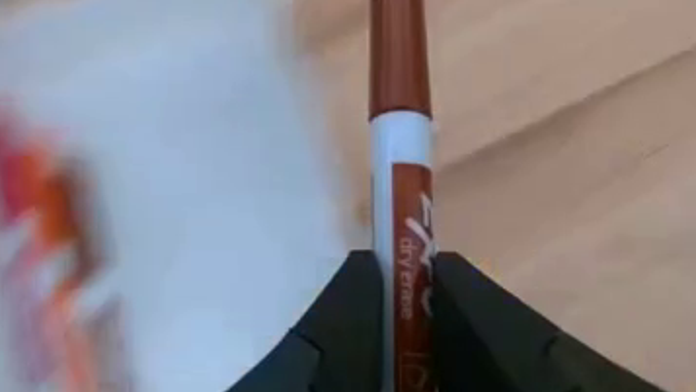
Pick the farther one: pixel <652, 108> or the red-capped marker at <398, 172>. Pixel <652, 108>
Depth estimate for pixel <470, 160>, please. 10.2 in
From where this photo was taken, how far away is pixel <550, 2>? 10.4 in
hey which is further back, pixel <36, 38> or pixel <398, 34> Pixel <36, 38>
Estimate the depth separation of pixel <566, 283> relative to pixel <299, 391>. 7.5 in
